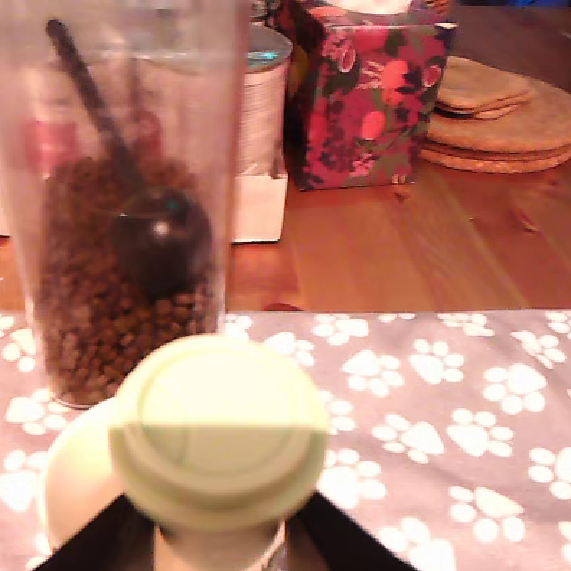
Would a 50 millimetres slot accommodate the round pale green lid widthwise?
yes

